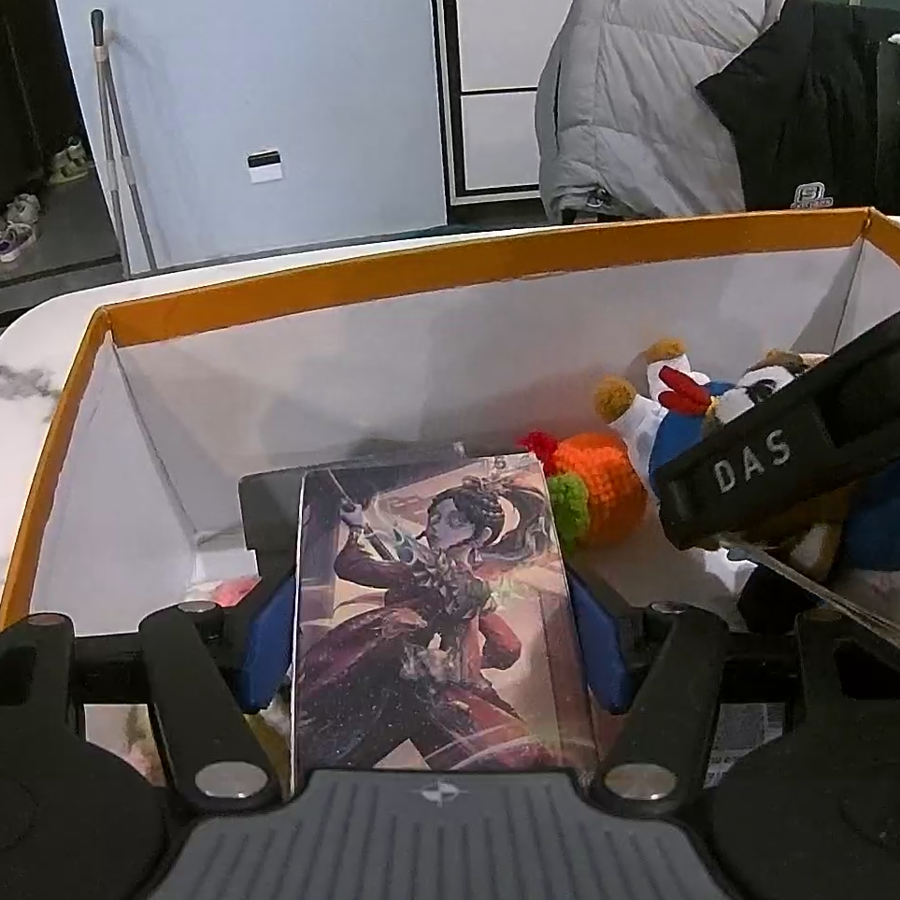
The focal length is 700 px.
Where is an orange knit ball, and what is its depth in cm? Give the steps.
Position in the image: (602, 462)
Endpoints: (584, 434), (621, 540)
Span in pixels = √((621 − 584)² + (540 − 434)²) = 112 px
Actual span ≈ 4.2 cm
Distance from the camera = focal length × actual span / span in pixels = 700 × 4.2 / 112 = 26.2 cm
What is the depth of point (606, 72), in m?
0.767
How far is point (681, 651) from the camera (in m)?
0.087
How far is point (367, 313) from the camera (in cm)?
22.4
